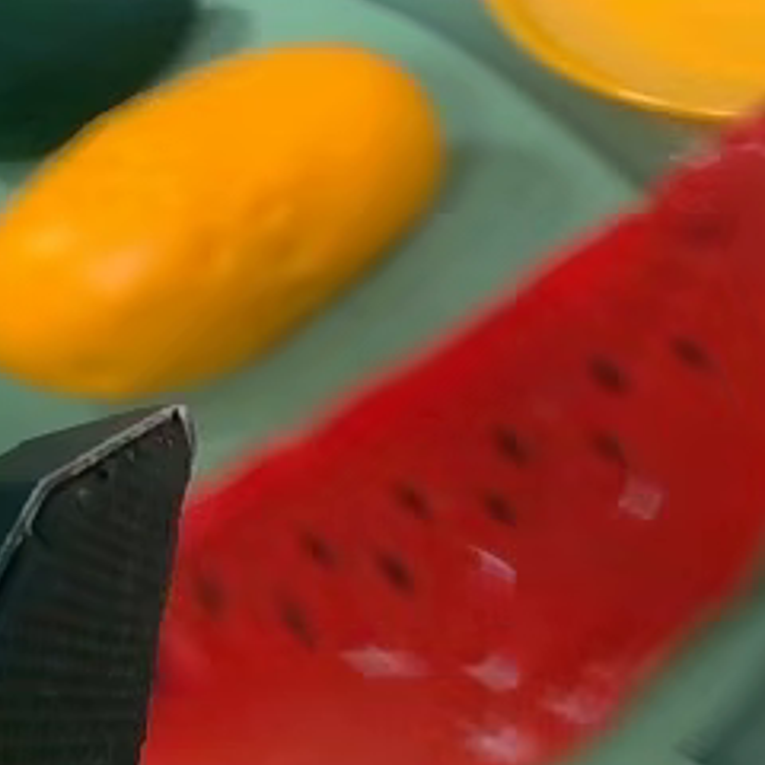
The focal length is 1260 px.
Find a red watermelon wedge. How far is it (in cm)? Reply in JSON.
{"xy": [435, 588], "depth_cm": 18.9}
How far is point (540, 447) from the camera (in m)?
0.191
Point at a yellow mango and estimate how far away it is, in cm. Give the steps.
Location: (202, 221)
Edges: (7, 375), (395, 64)
Apparent span = √((395 - 7)² + (375 - 64)²) = 497 px
Actual span ≈ 10.7 cm
Distance = focal length · actual span / apparent span = 1260 · 10.7 / 497 = 27.1 cm
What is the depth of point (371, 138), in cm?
26.9
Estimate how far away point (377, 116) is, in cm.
27.2
